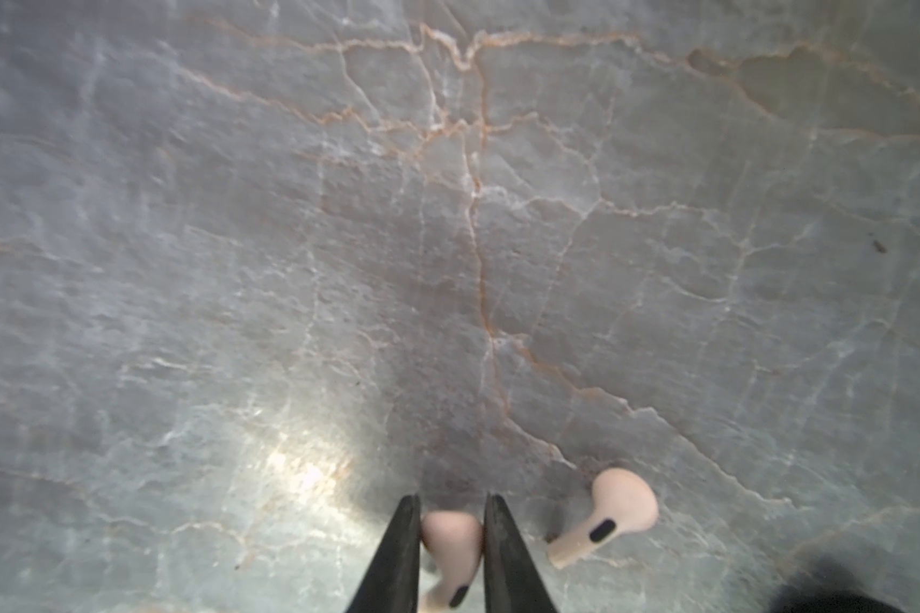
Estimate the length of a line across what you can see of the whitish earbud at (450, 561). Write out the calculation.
Physical span ≈ 2.4 cm
Edge pixels: (448, 608), (453, 511)
Span in the image = sqrt((453 - 448)^2 + (608 - 511)^2) = 97 px
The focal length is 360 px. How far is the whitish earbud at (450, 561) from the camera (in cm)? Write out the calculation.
Distance from the camera = focal length * physical span / span in the image = 360 * 2.4 / 97 = 8.9 cm
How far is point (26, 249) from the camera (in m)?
0.091
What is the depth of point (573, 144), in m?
0.090
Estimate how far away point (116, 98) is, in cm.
8.7
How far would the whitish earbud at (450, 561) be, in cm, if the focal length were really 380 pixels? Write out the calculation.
Distance from the camera = focal length * physical span / span in the image = 380 * 2.4 / 97 = 9.4 cm
